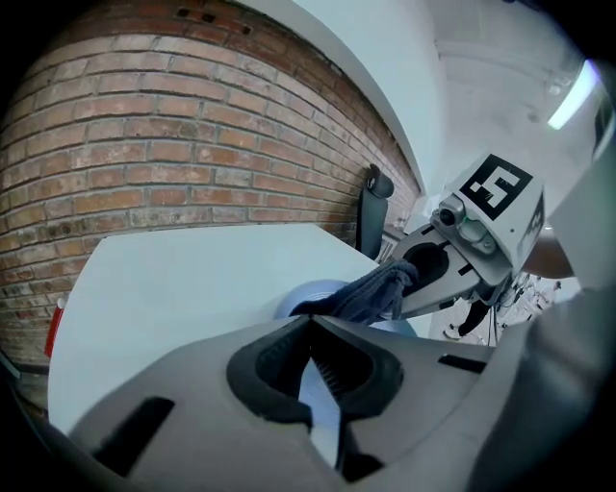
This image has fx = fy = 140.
How far is the point at column 409, row 229 from me, looking through this camera? Measure in m. Reply in plain English.
Roughly 1.302 meters.
Tell me how far it is between the point at column 331, row 232 and the point at column 331, row 239. Measure in m. Reply in plain English.
roughly 0.294 meters
The point at column 331, row 232 is less than 0.7 meters from camera, true? (yes/no)
no
Distance of the point at column 354, row 266 from the lens? Measure in m. Reply in plain English.
Looks like 0.449 meters.
what is distance of the point at column 226, row 193 to the camera
Measure in m. Reply in plain English.
It's roughly 0.406 meters from the lens.
Tell me the distance between the point at column 405, row 192 and the point at column 409, row 229. Measure in m. Reply in plain English.
Best guess: 0.614 meters.
The point at column 405, row 192 is how far from the camera? Measure in m. Reply in plain English.
Approximately 1.586 meters.
How much distance separates the camera from the point at column 331, row 239? Measure in m. Reply in plain English.
0.607 meters or so.
